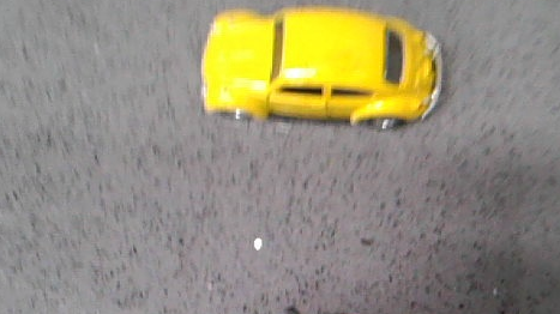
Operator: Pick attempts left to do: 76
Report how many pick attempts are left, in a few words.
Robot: 76 pick attempts
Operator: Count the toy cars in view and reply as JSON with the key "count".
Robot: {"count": 1}
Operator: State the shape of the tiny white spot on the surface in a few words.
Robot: A small oval
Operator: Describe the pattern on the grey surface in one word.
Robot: Speckled
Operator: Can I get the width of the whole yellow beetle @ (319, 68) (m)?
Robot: 0.049
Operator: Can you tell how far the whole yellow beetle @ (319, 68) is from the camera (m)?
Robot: 0.246
